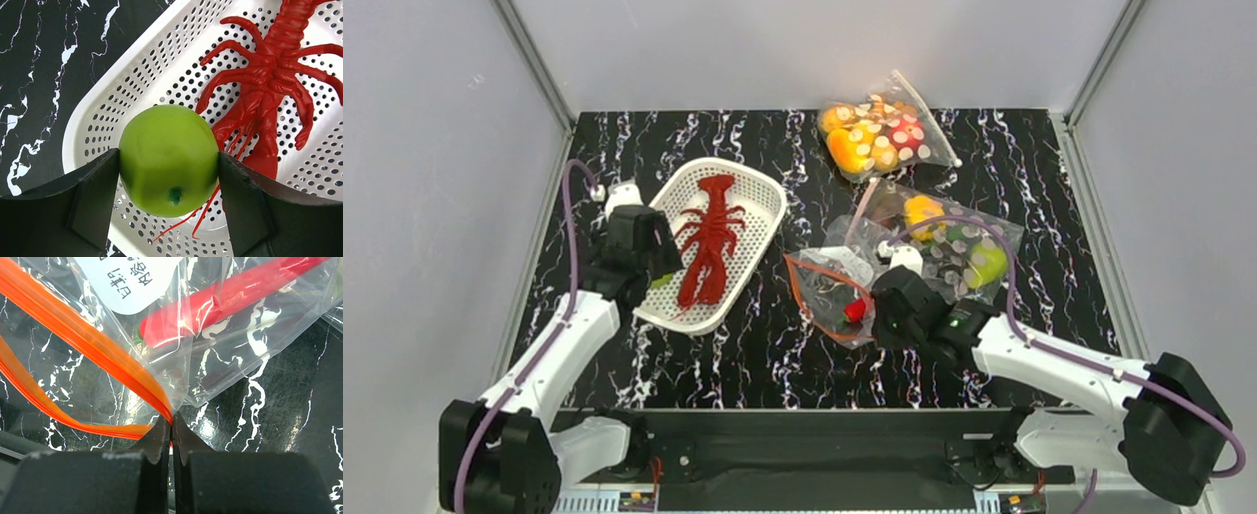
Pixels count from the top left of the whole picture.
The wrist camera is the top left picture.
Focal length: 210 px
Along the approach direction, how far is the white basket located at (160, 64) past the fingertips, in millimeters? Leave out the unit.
125
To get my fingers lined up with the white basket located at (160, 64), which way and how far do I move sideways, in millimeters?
11 to the left
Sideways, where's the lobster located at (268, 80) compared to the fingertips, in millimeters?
106 to the right
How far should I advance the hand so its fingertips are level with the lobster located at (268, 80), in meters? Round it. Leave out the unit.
0.11
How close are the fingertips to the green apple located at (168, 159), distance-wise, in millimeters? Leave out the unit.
30
